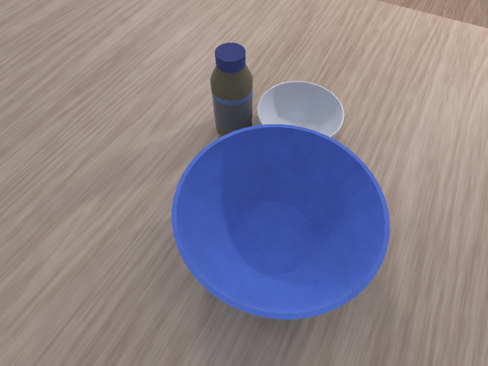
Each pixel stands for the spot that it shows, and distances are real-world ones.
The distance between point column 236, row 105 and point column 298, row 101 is 0.102 m.
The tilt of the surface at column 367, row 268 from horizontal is 75 deg.
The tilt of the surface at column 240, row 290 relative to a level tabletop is 54 deg.
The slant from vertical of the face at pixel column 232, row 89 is 24 deg.
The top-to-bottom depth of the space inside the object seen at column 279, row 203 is 0.066 m.
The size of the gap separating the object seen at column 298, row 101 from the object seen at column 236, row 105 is 0.006 m.
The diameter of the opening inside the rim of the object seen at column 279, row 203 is 0.166 m.
